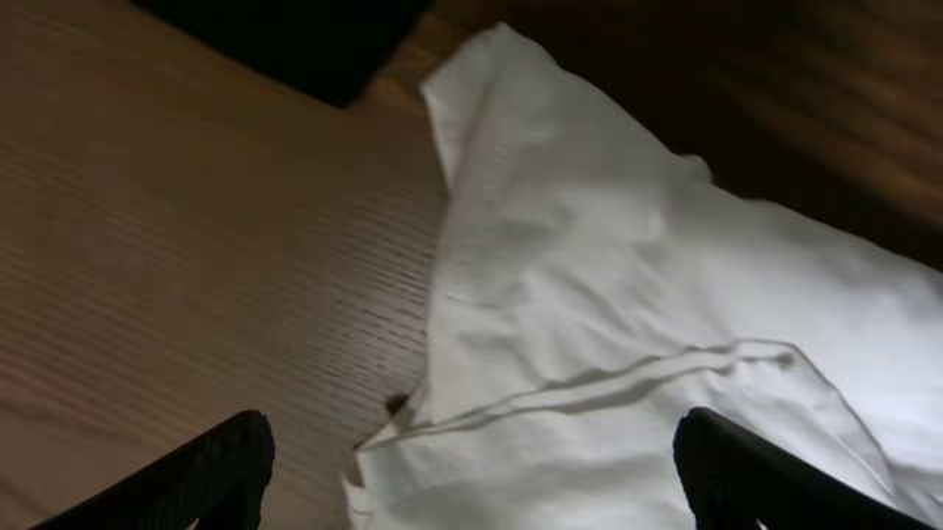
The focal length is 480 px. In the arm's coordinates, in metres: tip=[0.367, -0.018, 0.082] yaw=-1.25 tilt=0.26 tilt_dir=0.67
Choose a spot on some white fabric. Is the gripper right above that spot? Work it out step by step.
White fabric: pixel (646, 296)
Going straight down, the gripper lands at: (491, 319)
Error right in the picture: about 0.052 m
Error up in the picture: about 0.009 m
Picture right, in the arm's axes = (cos(yaw), sin(yaw)) = (cos(-1.25), sin(-1.25)) = (0.315, -0.949)
Picture up, in the arm's axes = (-sin(yaw), cos(yaw)) = (0.949, 0.315)
Move = error right * picture right + error up * picture up = 0.052 * (0.315, -0.949) + 0.009 * (0.949, 0.315) = (0.025, -0.047) m
Target = tip + move = (0.367, -0.018) + (0.025, -0.047) = (0.392, -0.065) m
Distance to move = sqrt(0.025^2 + (-0.047)^2) = 0.053 m
Lined up (within 0.02 m)? 0.053 >= 0.02, so no
